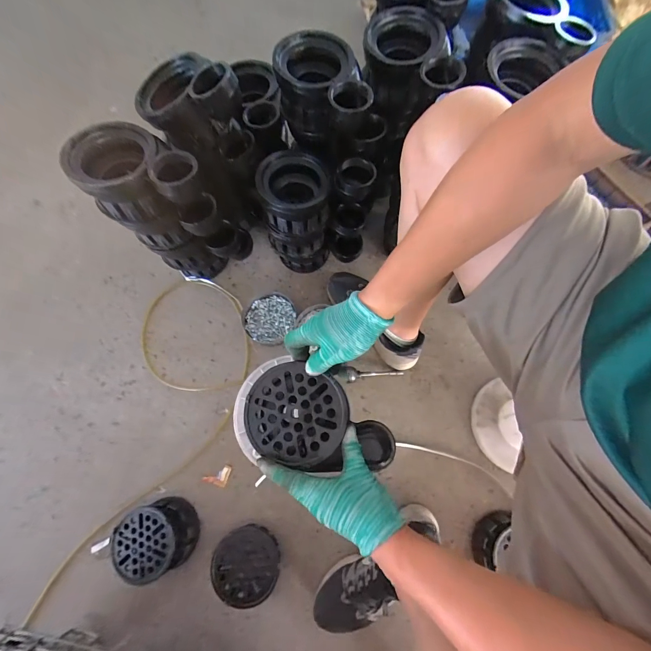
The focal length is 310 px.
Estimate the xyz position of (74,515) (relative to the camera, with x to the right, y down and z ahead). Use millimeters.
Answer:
(-538, 408, 662)

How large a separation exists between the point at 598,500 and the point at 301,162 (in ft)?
2.188

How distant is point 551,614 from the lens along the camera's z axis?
0.251m

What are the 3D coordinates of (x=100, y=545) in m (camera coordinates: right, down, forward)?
(-0.470, 0.459, 0.644)

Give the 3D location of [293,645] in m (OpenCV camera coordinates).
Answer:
(-0.063, 0.622, 0.600)

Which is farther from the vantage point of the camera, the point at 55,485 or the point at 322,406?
the point at 55,485

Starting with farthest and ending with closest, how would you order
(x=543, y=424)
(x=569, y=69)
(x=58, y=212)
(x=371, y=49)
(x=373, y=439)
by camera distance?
(x=58, y=212) → (x=371, y=49) → (x=373, y=439) → (x=543, y=424) → (x=569, y=69)

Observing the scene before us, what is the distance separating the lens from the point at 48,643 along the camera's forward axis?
47.8cm

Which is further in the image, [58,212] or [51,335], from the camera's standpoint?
[58,212]

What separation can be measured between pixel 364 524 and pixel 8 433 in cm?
86.5

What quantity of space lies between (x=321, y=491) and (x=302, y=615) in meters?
0.473

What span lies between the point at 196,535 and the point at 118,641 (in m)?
0.219

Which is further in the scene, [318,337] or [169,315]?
[169,315]

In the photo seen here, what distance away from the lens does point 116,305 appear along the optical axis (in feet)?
2.631

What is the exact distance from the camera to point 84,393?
2.424 ft

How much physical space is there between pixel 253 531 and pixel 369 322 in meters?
0.561

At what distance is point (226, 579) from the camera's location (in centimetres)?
60.7

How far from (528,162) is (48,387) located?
39.81 inches

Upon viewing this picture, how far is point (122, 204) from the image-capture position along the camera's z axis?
51.8 cm

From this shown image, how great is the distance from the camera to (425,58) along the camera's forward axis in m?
0.532

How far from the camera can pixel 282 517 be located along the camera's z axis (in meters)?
0.660

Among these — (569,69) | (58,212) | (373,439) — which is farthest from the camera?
(58,212)

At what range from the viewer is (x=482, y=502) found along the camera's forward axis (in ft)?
2.170
